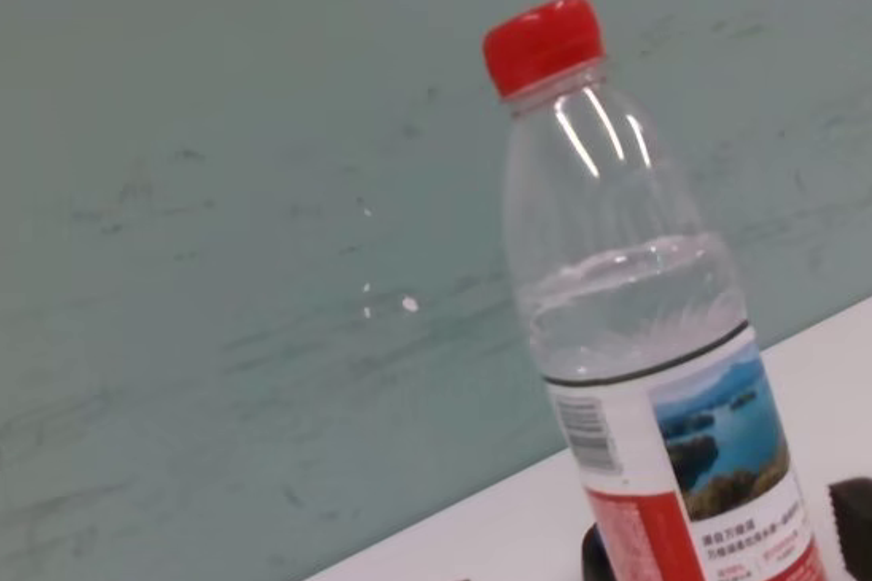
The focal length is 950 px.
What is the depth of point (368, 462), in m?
0.56
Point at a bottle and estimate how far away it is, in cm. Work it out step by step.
Position in the image: (630, 306)
Edges: (534, 357), (741, 296)
Span in pixels = √((741 − 534)² + (357 − 296)²) = 216 px
Real span ≈ 6.1 cm
Distance from the camera = focal length × real span / span in pixels = 950 × 6.1 / 216 = 26.8 cm
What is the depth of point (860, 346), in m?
0.62
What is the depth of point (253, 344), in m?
0.53
